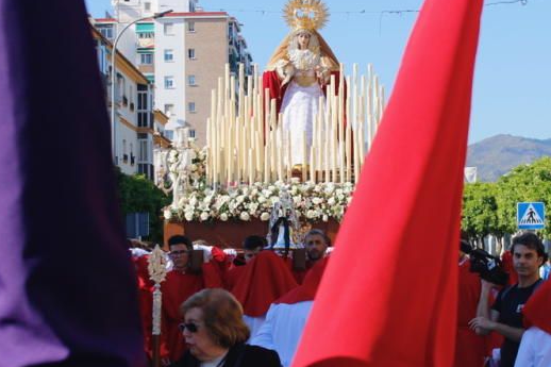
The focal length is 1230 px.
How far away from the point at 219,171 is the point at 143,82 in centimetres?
5469

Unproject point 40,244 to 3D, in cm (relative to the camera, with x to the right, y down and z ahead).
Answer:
(-31, 8, 165)

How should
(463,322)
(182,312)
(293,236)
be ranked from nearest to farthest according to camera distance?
(182,312) → (463,322) → (293,236)

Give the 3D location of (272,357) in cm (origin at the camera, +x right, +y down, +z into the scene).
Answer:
(-1, 73, 513)

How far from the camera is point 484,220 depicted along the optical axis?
2120 inches

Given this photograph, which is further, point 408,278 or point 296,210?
point 296,210

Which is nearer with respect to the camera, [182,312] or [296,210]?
[182,312]

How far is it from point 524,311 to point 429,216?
576 cm

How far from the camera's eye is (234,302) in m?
5.15

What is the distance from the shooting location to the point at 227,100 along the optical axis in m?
21.9

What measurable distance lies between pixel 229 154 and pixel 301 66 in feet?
8.46

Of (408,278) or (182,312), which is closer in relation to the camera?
(408,278)

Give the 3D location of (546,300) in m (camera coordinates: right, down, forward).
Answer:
(1.60, 0.69, 7.23)

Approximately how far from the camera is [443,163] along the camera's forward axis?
1.81 meters

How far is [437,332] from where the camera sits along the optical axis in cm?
185

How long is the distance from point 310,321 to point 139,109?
247 ft

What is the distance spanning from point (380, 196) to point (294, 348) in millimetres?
6230

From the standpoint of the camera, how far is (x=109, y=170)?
1694 millimetres

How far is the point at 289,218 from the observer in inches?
700

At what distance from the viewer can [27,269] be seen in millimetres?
1647

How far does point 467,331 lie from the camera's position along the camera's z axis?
10.7m

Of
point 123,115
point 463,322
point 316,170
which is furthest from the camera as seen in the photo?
point 123,115

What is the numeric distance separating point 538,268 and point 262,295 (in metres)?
2.84
